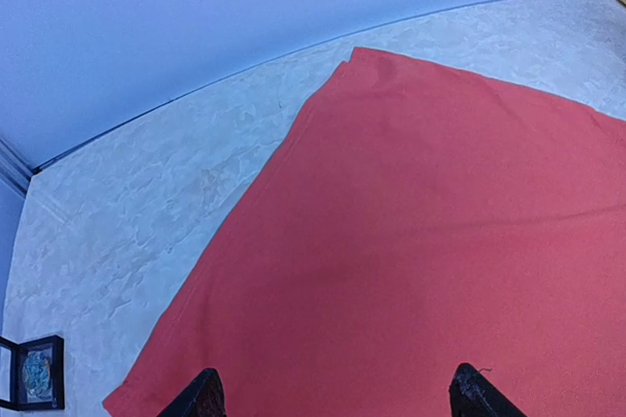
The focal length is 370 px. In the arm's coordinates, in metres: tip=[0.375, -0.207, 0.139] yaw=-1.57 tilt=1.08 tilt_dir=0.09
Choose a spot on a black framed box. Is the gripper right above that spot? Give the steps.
Black framed box: at (37, 359)
Where the gripper would land: (372, 407)
Error right in the picture: about -0.296 m
Error up in the picture: about 0.012 m
Picture right, in the arm's axes = (cos(yaw), sin(yaw)) = (cos(-1.57), sin(-1.57)) = (0.001, -1.000)
Picture up, in the arm's axes = (-sin(yaw), cos(yaw)) = (1.000, 0.001)
Move = error right * picture right + error up * picture up = -0.296 * (0.001, -1.000) + 0.012 * (1.000, 0.001) = (0.012, 0.296) m
Target = tip + move = (0.375, -0.207) + (0.012, 0.296) = (0.387, 0.089) m
Distance to move = sqrt(0.012^2 + 0.296^2) = 0.296 m
Lined up (within 0.02 m)? 0.296 >= 0.02, so no
